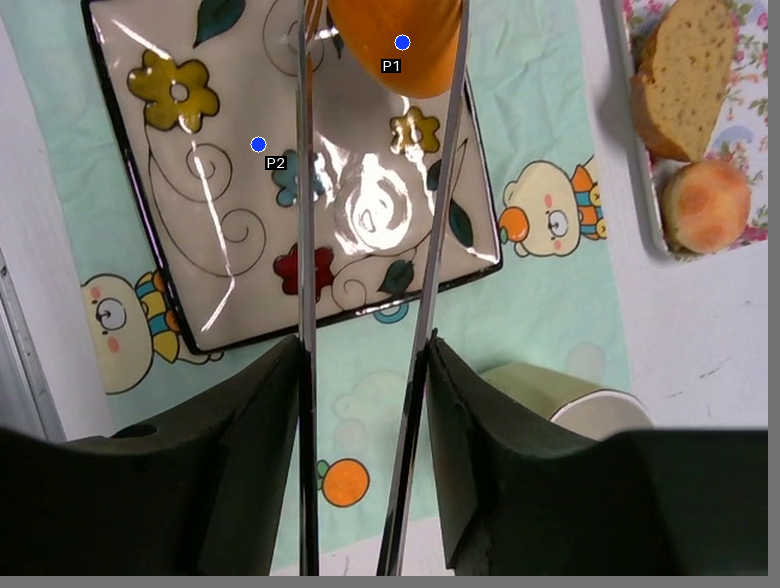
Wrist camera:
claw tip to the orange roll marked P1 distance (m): 0.14
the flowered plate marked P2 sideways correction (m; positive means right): -0.07
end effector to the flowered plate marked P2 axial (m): 0.17
